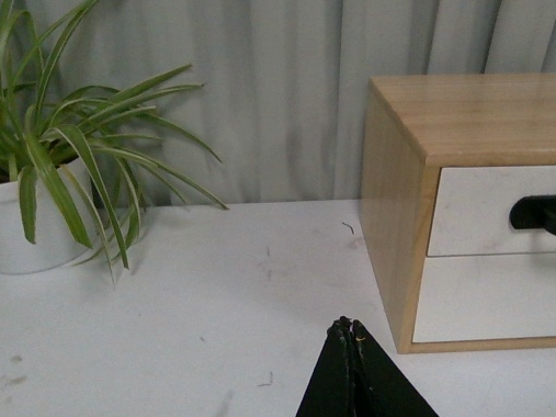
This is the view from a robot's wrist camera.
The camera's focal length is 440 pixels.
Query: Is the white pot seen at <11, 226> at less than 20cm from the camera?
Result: No
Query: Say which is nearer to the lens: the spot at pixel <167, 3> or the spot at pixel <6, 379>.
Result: The spot at pixel <6, 379>
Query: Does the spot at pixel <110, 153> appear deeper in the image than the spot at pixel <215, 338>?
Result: Yes
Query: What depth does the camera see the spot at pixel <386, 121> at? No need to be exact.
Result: 44cm
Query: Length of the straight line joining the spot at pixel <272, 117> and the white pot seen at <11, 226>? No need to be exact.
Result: 34cm
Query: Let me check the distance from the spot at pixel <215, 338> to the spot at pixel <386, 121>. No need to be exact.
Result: 28cm
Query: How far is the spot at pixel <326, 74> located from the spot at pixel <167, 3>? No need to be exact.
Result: 21cm
